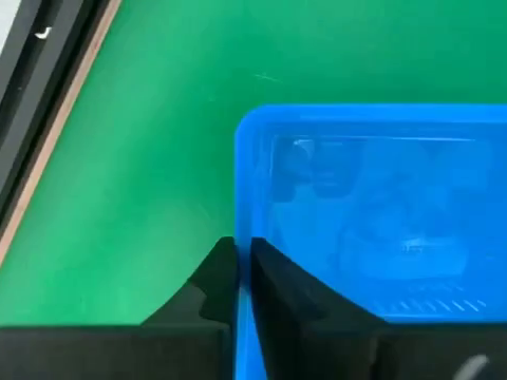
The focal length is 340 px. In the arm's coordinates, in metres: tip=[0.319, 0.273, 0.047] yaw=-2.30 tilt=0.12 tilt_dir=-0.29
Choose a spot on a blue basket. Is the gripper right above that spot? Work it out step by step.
Blue basket: at (395, 191)
Where the gripper would land: (246, 214)
Error right in the image ≈ 0.055 m
Error up in the image ≈ 0.014 m
Image right, in the arm's axes = (cos(yaw), sin(yaw)) = (cos(-2.30), sin(-2.30)) = (-0.666, -0.746)
Image up, in the arm's axes = (-sin(yaw), cos(yaw)) = (0.746, -0.666)
Move = error right × image right + error up × image up = 0.055 × (-0.666, -0.746) + 0.014 × (0.746, -0.666) = (-0.026, -0.050) m
Goal = tip + move = (0.319, 0.273) + (-0.026, -0.050) = (0.293, 0.223) m
Length of the move = √((-0.026)² + (-0.050)²) = 0.056 m
Lined up (within 0.02 m)? 0.056 ≥ 0.02, so no
